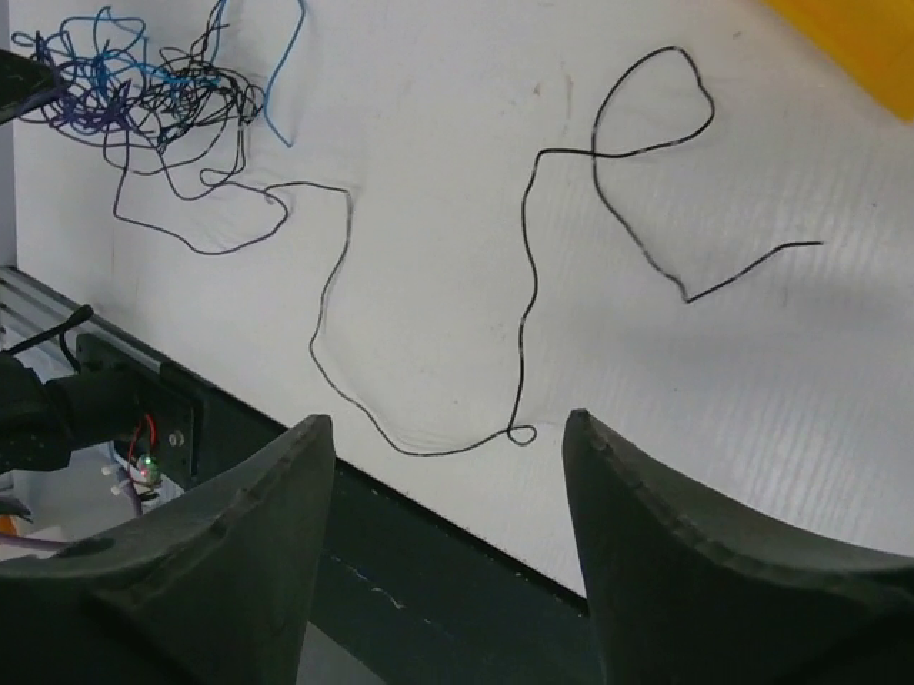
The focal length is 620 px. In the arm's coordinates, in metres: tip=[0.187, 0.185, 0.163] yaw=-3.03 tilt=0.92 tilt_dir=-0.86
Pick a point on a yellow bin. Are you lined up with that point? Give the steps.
Yellow bin: at (904, 43)
Where the gripper would land, going straight down: (648, 332)
Gap right in the image: about 0.083 m
Gap up in the image: about 0.096 m
Image right, in the arm's axes = (cos(yaw), sin(yaw)) = (cos(-3.03), sin(-3.03)) = (-0.994, -0.111)
Image up, in the arm's axes = (-sin(yaw), cos(yaw)) = (0.111, -0.994)
Move = gap right * image right + gap up * image up = 0.083 * (-0.994, -0.111) + 0.096 * (0.111, -0.994) = (-0.072, -0.105) m
Target = tip + move = (0.187, 0.185) + (-0.072, -0.105) = (0.115, 0.080) m
Length of the move = sqrt((-0.072)^2 + (-0.105)^2) = 0.127 m
Lined up (within 0.02 m)? 0.127 >= 0.02, so no
